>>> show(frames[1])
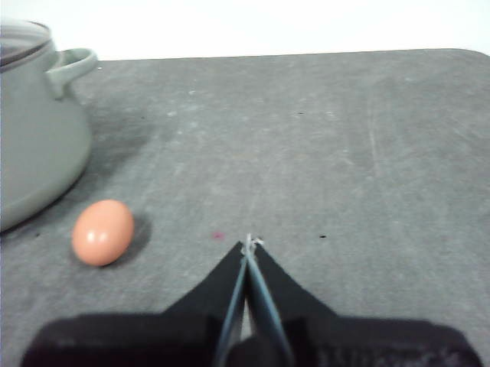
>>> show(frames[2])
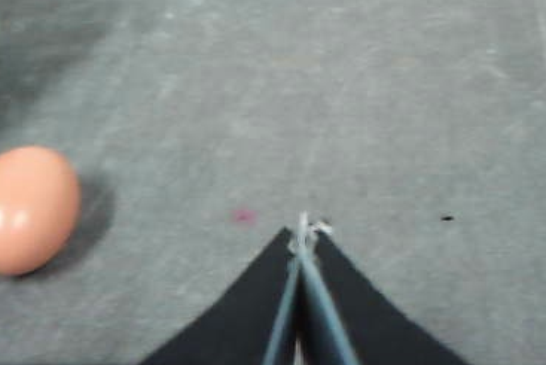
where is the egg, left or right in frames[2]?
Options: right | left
left

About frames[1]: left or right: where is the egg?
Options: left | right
left

